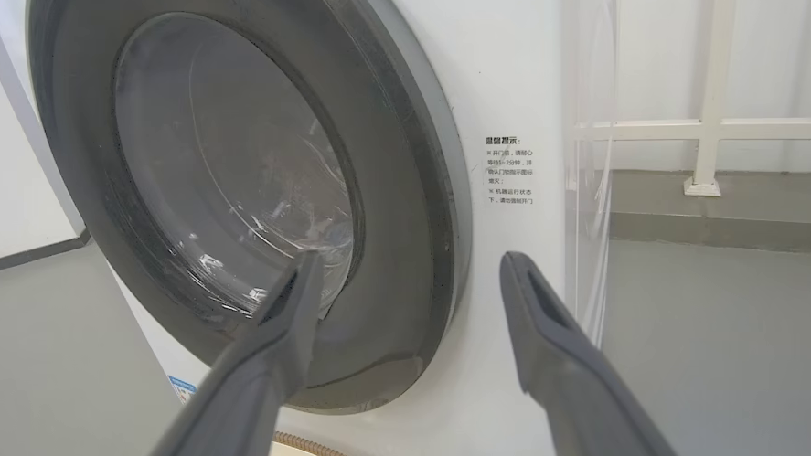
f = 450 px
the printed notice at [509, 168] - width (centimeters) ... 2.9
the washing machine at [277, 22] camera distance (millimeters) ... 261
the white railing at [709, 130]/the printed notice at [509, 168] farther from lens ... white railing
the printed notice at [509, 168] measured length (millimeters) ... 44
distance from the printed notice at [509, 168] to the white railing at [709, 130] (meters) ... 0.783
